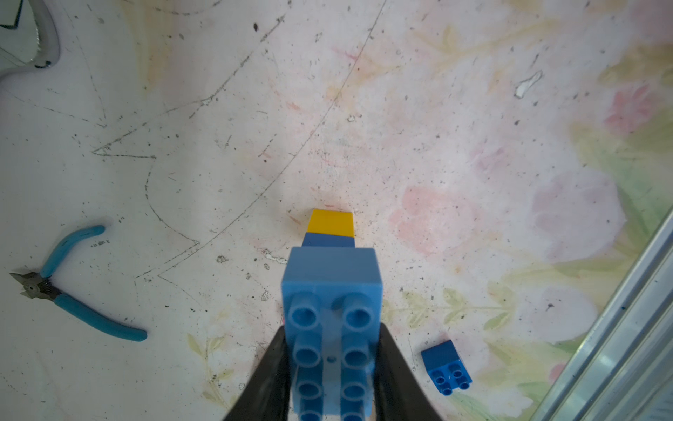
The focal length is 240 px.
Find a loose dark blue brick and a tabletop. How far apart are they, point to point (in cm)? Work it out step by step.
Loose dark blue brick: pixel (446, 366), depth ≈ 21.1 cm
Tabletop: pixel (436, 145), depth ≈ 16.8 cm
Gap in the image plane ≈ 17.7 cm
Depth gap = 21.1 - 16.8 = 4.3 cm
Distance = √(gap in the image plane² + depth gap²) = √(17.7² + 4.3²) = 18.2 cm
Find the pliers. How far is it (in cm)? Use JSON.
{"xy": [72, 306], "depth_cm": 22.6}
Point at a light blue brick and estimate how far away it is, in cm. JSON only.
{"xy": [331, 288], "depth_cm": 7.4}
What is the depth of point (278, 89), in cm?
16.1
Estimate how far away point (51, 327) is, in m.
0.247
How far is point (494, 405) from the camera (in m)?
0.251
